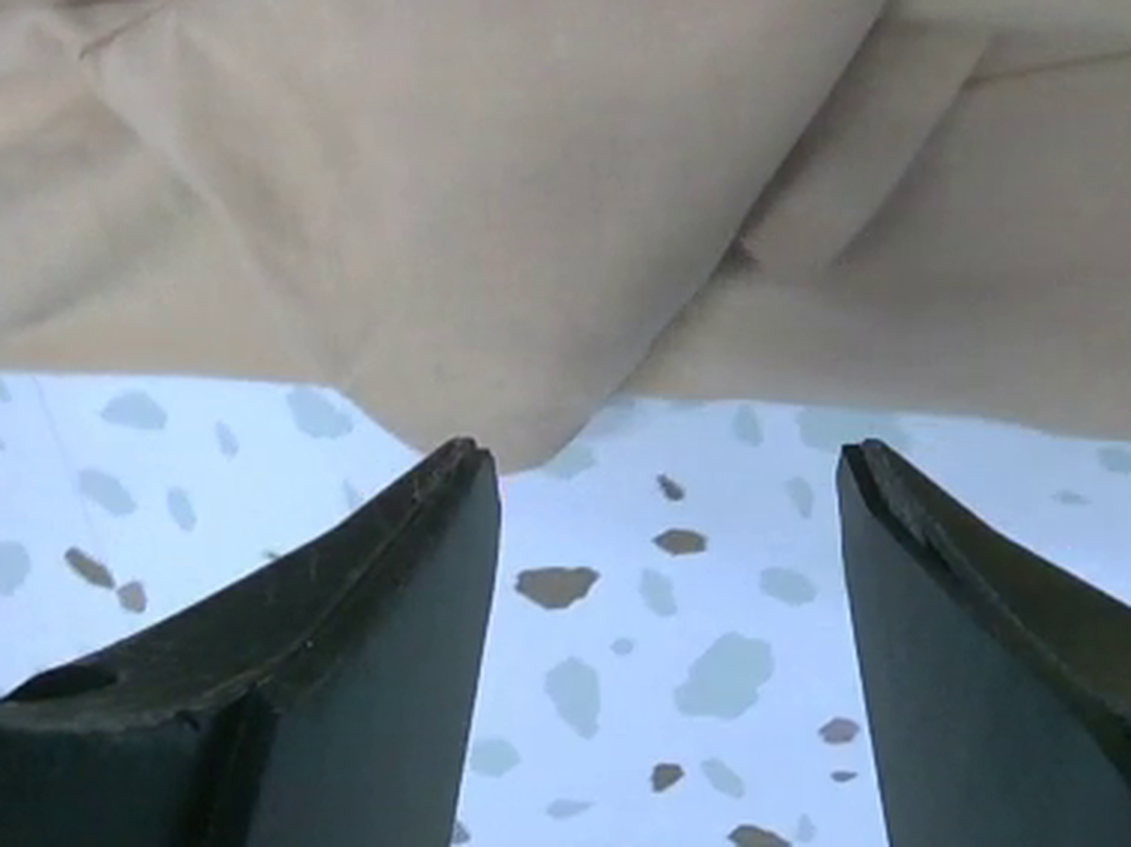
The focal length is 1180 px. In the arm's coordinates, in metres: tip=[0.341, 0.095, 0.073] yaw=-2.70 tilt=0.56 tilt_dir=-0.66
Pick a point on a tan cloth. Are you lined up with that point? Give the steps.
Tan cloth: pixel (475, 7)
Spot straight below the gripper: (764, 295)
Gap right in the picture ≈ -0.046 m
Gap up in the picture ≈ 0.050 m
Picture right, in the arm's axes = (cos(yaw), sin(yaw)) = (cos(-2.70), sin(-2.70)) = (-0.904, -0.427)
Picture up, in the arm's axes = (-sin(yaw), cos(yaw)) = (0.427, -0.904)
Move = gap right · picture right + gap up · picture up = -0.046 · (-0.904, -0.427) + 0.050 · (0.427, -0.904) = (0.063, -0.026) m
New position = tip + move = (0.341, 0.095) + (0.063, -0.026) = (0.404, 0.069) m
Distance to move = √(0.063² + (-0.026)²) = 0.068 m
Lined up (within 0.02 m)? 0.068 ≥ 0.02, so no
